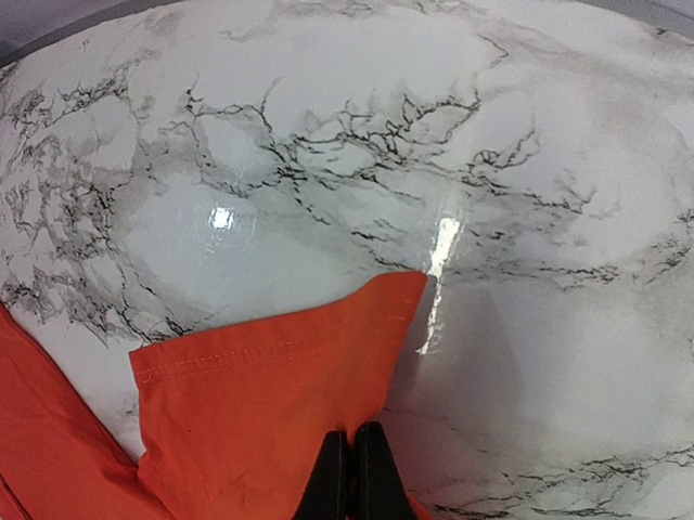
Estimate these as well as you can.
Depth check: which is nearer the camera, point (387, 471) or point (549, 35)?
point (387, 471)
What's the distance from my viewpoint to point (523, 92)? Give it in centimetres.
12 cm
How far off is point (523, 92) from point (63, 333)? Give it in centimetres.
30 cm
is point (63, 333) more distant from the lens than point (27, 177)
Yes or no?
no
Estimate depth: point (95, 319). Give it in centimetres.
19 cm
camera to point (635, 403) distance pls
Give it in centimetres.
10 cm
